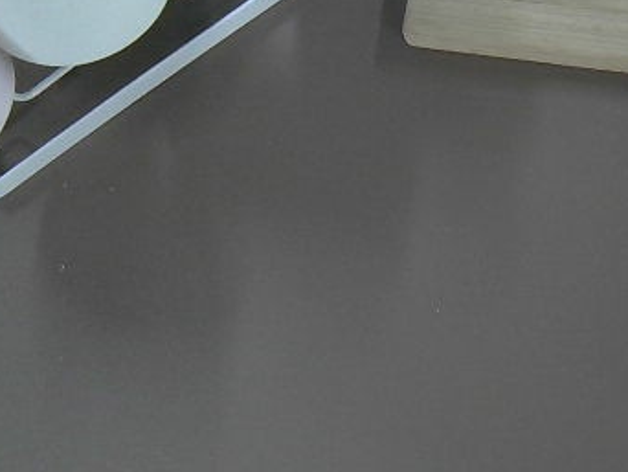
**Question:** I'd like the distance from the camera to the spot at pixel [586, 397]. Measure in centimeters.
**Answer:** 34.9 cm.

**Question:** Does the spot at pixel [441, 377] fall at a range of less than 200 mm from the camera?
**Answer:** No.

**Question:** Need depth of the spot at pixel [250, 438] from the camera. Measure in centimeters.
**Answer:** 38.0 cm.

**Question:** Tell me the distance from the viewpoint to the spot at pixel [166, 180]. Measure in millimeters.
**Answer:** 402 mm.

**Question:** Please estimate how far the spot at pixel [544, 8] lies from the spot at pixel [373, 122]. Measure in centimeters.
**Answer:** 8.7 cm.

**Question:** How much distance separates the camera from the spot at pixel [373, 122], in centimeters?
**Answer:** 38.2 cm.

